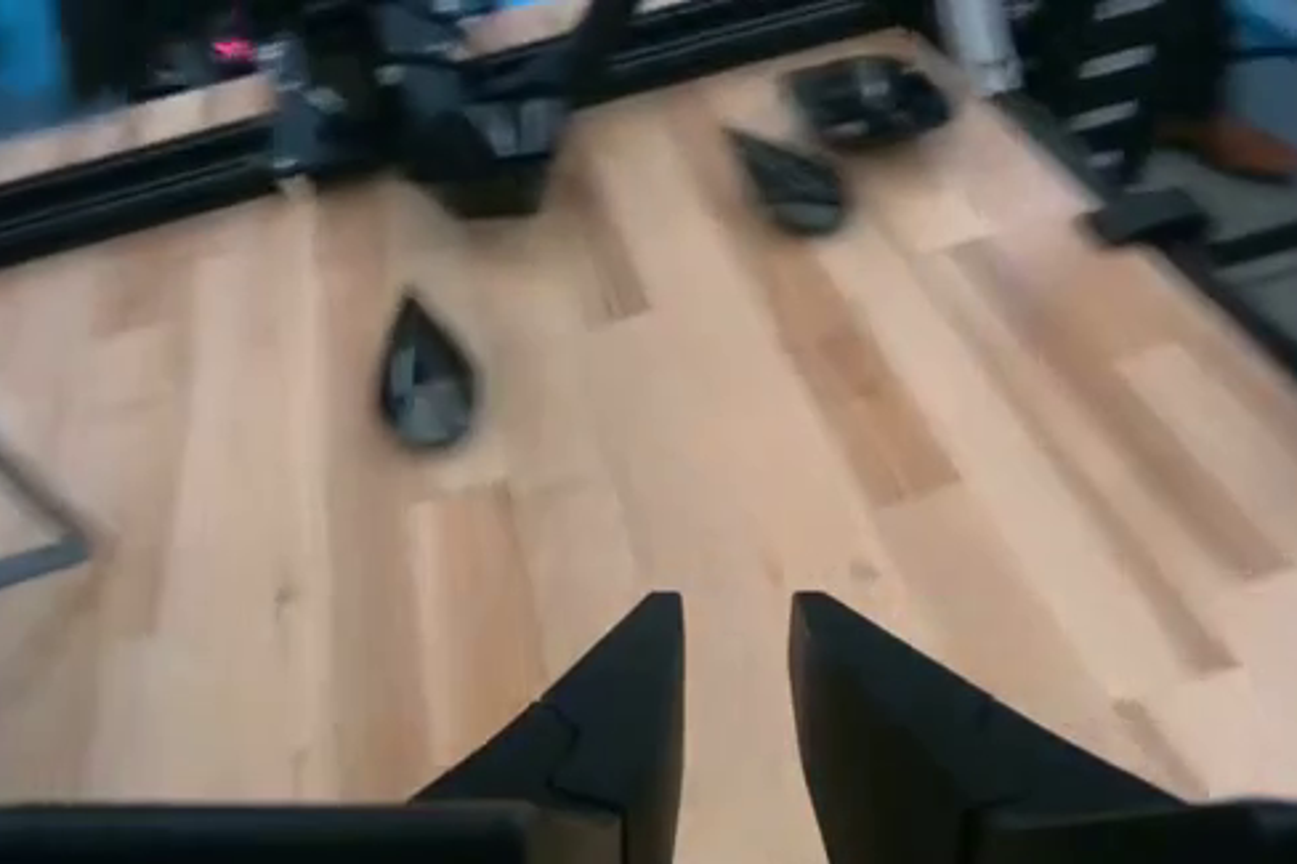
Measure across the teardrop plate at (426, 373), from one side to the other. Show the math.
Physical span ≈ 4.9 cm
Edge pixels: (382, 418), (457, 343)
Span in pixels = sqrt((457 - 382)^2 + (418 - 343)^2) = 106 px
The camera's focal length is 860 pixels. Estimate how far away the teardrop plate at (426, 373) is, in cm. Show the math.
Distance from the camera = focal length * physical span / span in pixels = 860 * 4.9 / 106 = 39.8 cm
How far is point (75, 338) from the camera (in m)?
0.48
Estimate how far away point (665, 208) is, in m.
0.48
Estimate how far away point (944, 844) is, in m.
0.06
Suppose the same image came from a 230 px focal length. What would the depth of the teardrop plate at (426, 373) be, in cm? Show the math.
Distance from the camera = focal length * physical span / span in pixels = 230 * 4.9 / 106 = 10.6 cm
